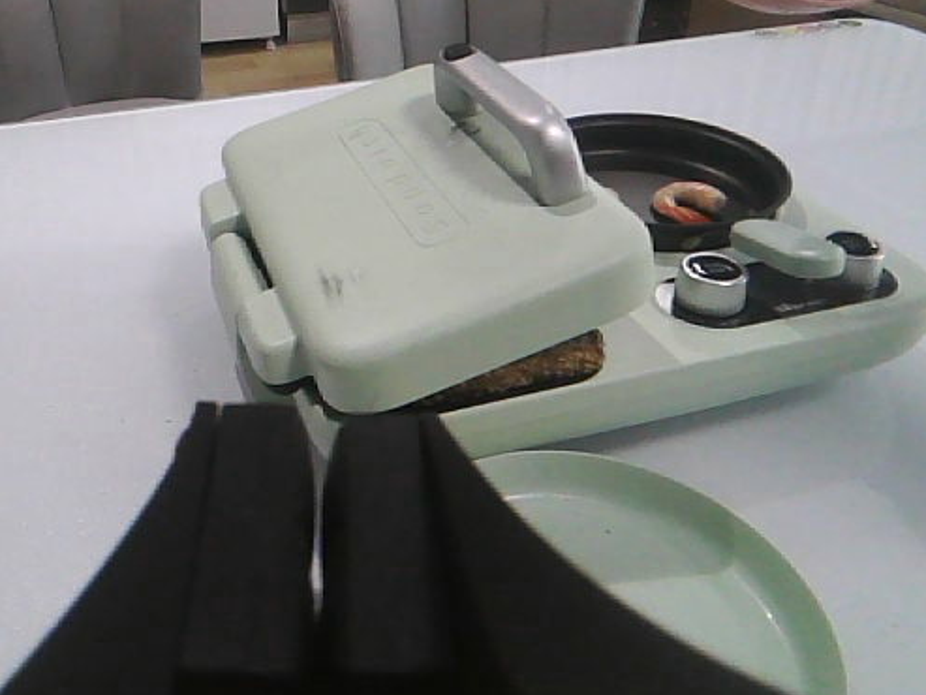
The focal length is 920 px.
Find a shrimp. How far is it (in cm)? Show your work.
Position in the image: (686, 201)
Endpoints: (652, 201), (725, 201)
Apparent size = 725 - 652 = 73 px
Physical size ~ 4.3 cm
Depth = focal length * physical size / apparent size = 920 * 4.3 / 73 = 54.2 cm
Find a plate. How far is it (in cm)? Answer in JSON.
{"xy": [663, 549], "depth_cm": 41.0}
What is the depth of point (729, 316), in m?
0.465
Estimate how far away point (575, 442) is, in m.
0.472
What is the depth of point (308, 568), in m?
0.084
